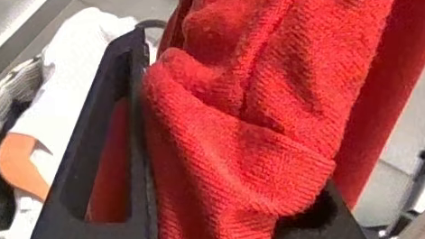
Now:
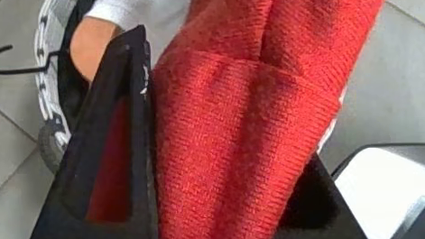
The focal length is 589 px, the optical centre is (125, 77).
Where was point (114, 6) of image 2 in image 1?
[33, 123]
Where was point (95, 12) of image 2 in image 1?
[17, 128]
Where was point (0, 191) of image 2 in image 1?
out of view
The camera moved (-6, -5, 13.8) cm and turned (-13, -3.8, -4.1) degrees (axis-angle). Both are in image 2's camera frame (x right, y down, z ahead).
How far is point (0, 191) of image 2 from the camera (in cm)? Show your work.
In image 1: out of view, so can't triangulate
Estimated depth: about 95.8 cm
